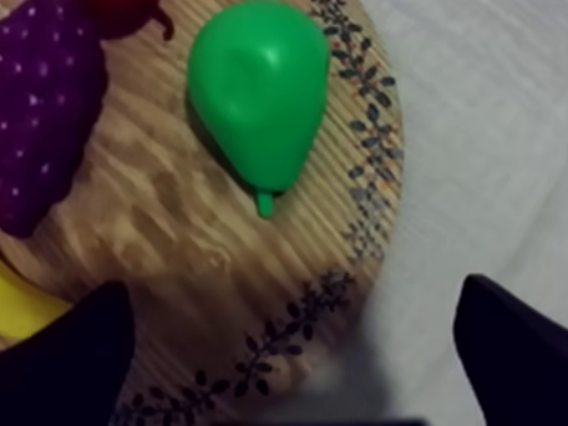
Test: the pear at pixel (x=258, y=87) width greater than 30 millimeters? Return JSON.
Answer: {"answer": true}
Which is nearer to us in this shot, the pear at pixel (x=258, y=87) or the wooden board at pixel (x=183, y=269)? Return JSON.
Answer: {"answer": "pear"}
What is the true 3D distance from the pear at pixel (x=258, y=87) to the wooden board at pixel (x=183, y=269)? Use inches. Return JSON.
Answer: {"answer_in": 4.1}
